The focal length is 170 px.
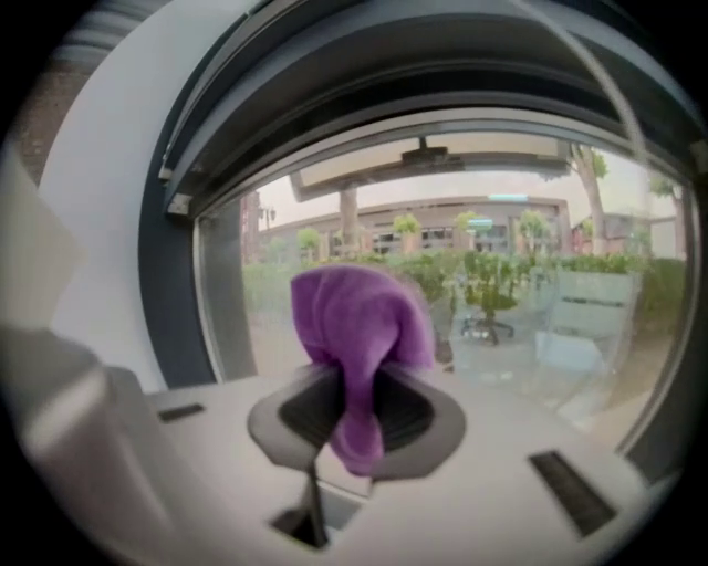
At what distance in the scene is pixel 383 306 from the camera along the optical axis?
3.57 inches

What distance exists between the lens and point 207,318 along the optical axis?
29.0 cm

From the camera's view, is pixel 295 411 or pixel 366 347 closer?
pixel 295 411

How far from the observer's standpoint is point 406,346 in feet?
0.285

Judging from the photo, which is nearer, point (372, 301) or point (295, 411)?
point (295, 411)

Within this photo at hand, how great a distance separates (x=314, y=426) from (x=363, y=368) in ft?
0.125

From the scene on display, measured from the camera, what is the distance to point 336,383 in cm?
8.5

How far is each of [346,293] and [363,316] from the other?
17 mm

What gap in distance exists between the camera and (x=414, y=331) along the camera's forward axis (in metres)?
0.087

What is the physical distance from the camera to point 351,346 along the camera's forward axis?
3.42 inches

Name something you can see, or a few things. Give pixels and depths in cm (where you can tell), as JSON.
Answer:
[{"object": "window glass", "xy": [532, 322]}, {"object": "purple cloth", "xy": [360, 322], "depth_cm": 8.9}]

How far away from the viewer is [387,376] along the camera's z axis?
0.257ft

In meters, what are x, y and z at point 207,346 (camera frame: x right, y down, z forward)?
(-0.338, 0.152, 0.286)

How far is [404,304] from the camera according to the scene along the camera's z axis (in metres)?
0.089

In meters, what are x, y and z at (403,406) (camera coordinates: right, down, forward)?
(0.021, 0.058, 0.063)

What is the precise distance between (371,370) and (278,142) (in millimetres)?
199

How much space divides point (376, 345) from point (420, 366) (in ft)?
0.096
